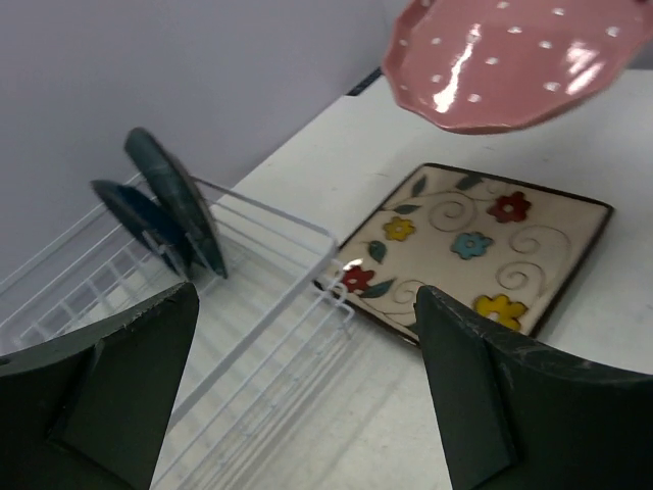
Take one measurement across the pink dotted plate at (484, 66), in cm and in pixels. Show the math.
Physical span ≈ 17.3 cm
Edges: (383, 66), (625, 66)
Apparent span = 625 - 383 = 242 px
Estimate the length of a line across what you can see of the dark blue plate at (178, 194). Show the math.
Physical span ≈ 17.3 cm
Edges: (135, 129), (227, 272)
Apparent span = √((227 - 135)² + (272 - 129)²) = 170 px
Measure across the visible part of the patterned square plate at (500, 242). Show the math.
Physical span ≈ 21.1 cm
Edges: (353, 234), (565, 285)
Apparent span = √((565 - 353)² + (285 - 234)²) = 218 px
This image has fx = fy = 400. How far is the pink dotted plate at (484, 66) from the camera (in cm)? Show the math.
Depth = focal length · physical span / apparent span = 400 · 17.3 / 242 = 28.6 cm
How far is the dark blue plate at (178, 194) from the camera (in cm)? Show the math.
Depth = focal length · physical span / apparent span = 400 · 17.3 / 170 = 40.7 cm
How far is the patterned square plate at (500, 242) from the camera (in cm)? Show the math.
Depth = focal length · physical span / apparent span = 400 · 21.1 / 218 = 38.7 cm
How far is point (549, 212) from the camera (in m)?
0.381
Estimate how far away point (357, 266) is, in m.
0.426
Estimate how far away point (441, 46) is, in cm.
33.7
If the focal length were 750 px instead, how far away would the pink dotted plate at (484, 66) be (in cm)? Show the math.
Depth = focal length · physical span / apparent span = 750 · 17.3 / 242 = 53.6 cm
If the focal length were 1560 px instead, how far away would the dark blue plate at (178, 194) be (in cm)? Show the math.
Depth = focal length · physical span / apparent span = 1560 · 17.3 / 170 = 158.8 cm
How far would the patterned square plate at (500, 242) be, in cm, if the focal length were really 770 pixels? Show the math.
Depth = focal length · physical span / apparent span = 770 · 21.1 / 218 = 74.5 cm
